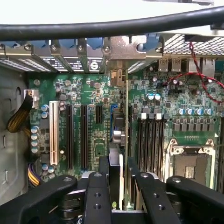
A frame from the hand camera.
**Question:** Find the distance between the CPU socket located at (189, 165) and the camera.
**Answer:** 27.5 cm.

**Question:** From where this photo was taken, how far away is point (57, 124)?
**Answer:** 24.4 cm.

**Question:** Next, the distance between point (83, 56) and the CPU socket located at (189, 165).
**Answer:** 22.5 cm.

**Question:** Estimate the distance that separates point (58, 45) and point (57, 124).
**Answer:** 12.9 cm.

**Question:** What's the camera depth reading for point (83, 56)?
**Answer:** 14.9 cm.

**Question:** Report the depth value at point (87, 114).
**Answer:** 25.3 cm.

